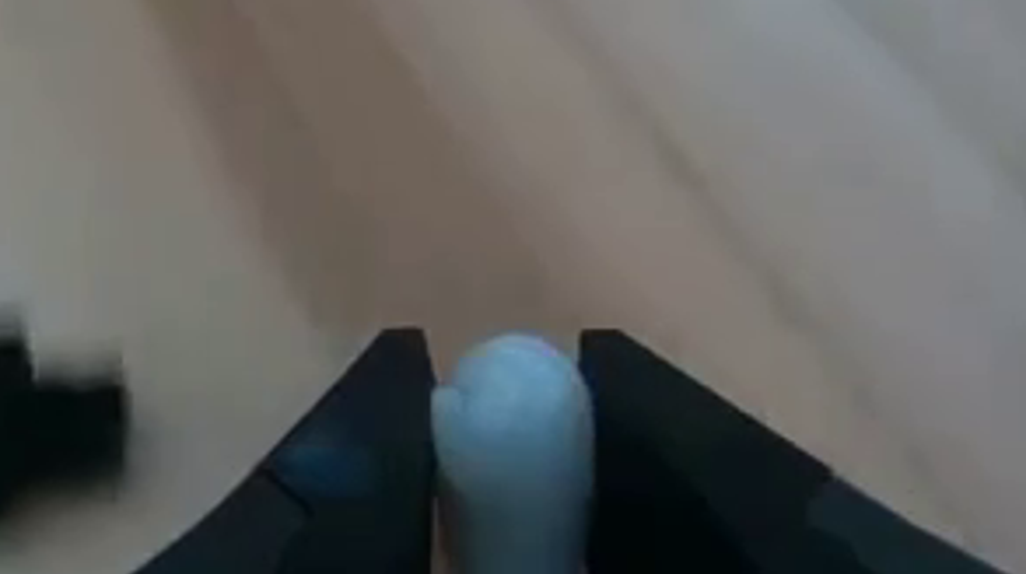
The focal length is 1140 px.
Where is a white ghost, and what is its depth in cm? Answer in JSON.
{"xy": [509, 414], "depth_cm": 9.3}
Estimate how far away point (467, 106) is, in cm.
14.4
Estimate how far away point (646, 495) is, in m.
0.081
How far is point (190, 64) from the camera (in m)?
0.146
